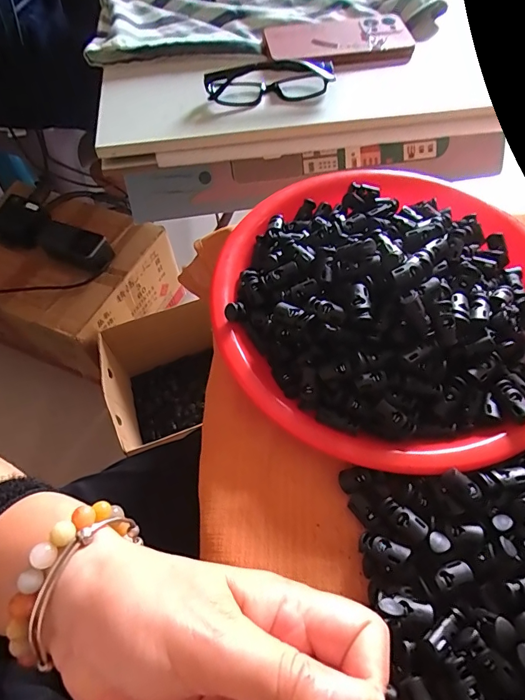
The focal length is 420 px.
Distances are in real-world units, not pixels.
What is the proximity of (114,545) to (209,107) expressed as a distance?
43.9 centimetres

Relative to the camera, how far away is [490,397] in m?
0.27

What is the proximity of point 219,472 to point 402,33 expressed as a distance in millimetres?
550

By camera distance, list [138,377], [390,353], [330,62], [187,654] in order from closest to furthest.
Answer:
[187,654], [390,353], [330,62], [138,377]

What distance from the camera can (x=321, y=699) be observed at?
5.48 inches

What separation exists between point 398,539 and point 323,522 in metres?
0.04

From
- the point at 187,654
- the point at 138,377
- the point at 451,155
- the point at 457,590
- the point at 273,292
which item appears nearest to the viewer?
the point at 187,654

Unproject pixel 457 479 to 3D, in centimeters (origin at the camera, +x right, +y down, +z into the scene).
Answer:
(10.9, 7.3, 23.8)

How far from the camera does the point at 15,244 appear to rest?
787 millimetres

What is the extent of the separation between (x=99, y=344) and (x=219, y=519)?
1.713ft

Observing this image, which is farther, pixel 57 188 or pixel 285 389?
pixel 57 188

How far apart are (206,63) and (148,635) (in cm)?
56.7

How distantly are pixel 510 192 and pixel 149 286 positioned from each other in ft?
2.04

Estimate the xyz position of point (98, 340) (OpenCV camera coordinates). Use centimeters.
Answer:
(-27.4, -1.5, 70.9)

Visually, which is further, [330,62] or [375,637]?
[330,62]

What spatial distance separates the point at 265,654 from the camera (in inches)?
5.69

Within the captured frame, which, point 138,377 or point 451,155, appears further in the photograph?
point 138,377

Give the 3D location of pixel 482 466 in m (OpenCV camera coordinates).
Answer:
(0.129, 0.068, 0.248)

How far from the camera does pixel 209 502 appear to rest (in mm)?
265

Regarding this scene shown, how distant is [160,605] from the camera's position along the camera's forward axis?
0.489 feet

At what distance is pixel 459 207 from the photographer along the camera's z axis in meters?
0.36

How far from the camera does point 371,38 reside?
502 millimetres

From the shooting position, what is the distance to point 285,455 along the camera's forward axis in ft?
0.89
